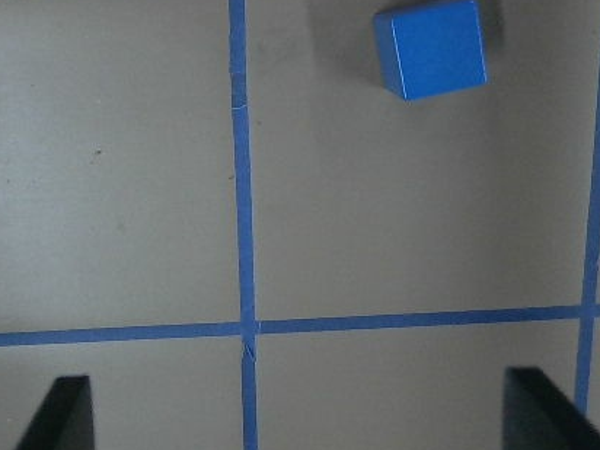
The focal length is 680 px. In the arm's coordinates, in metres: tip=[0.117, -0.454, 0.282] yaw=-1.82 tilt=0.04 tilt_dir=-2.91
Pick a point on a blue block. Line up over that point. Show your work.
Blue block: at (430, 44)
Spot straight below the gripper: (254, 166)
Gap right in the picture ≈ 0.100 m
Gap up in the picture ≈ 0.078 m
Picture right, in the arm's axes = (cos(yaw), sin(yaw)) = (cos(-1.82), sin(-1.82)) = (-0.247, -0.969)
Picture up, in the arm's axes = (-sin(yaw), cos(yaw)) = (0.969, -0.247)
Move = gap right × picture right + gap up × picture up = 0.100 × (-0.247, -0.969) + 0.078 × (0.969, -0.247) = (0.051, -0.116) m
New position = tip + move = (0.117, -0.454) + (0.051, -0.116) = (0.168, -0.570) m
Length of the move = √(0.051² + (-0.116)²) = 0.127 m
Already lined up (within 0.02 m)? 0.127 ≥ 0.02, so no
